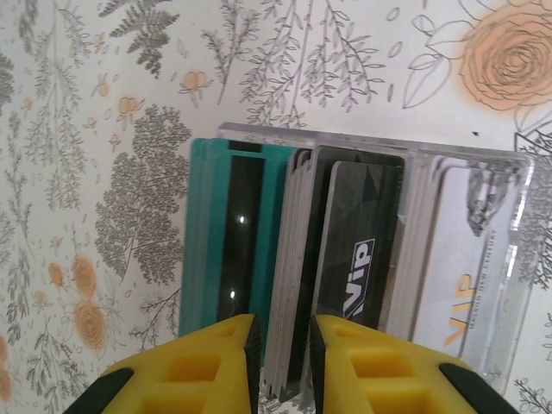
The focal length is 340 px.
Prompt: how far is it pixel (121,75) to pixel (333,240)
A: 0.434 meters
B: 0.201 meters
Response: B

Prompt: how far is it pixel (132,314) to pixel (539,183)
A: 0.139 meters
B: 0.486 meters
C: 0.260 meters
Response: C

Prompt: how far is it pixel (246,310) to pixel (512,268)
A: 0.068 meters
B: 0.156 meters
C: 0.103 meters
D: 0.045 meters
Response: C

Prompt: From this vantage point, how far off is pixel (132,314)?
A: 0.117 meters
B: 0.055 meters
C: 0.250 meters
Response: C

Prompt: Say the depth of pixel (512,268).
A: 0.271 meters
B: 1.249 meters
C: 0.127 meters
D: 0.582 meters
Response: C

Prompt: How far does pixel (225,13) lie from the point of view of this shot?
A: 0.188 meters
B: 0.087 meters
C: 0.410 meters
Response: A

